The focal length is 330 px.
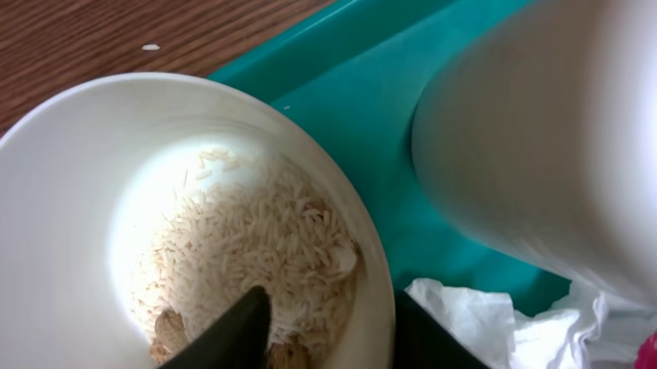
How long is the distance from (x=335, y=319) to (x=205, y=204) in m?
0.060

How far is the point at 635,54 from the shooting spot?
0.113 feet

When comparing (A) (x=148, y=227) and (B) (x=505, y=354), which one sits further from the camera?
(A) (x=148, y=227)

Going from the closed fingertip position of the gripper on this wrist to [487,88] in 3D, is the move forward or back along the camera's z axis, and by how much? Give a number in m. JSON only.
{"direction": "back", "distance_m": 0.030}

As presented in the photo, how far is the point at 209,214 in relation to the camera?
118 mm

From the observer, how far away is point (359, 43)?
0.374 feet

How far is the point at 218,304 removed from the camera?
0.115 meters

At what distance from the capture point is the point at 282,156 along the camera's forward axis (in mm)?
111

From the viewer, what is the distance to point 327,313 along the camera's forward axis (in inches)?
4.26

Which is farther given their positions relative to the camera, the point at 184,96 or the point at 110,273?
the point at 110,273

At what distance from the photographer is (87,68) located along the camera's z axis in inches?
5.22

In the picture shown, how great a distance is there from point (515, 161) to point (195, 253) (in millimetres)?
105

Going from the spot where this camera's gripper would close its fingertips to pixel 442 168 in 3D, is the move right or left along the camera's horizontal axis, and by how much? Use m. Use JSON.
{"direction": "right", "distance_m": 0.032}

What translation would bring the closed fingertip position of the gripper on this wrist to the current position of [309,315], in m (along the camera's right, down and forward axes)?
(-0.006, 0.009, 0.014)

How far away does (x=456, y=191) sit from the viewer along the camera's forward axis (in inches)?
3.38

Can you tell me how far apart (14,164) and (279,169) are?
0.235ft

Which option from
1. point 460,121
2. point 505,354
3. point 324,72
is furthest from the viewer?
point 324,72

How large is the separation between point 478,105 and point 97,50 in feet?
0.473

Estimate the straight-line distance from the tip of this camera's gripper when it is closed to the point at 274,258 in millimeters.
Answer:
25

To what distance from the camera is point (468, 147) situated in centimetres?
7.3

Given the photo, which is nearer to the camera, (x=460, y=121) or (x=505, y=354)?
(x=460, y=121)

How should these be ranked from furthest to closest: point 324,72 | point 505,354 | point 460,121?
point 324,72
point 505,354
point 460,121

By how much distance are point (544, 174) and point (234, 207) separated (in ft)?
0.310

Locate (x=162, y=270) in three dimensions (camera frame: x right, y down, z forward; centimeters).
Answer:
(-6.1, 3.1, 12.2)

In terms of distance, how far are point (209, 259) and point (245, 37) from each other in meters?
0.083

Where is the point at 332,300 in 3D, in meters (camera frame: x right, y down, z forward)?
(0.001, 0.037, 0.108)

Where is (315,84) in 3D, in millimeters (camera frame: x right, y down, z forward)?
(-5, -36, 120)
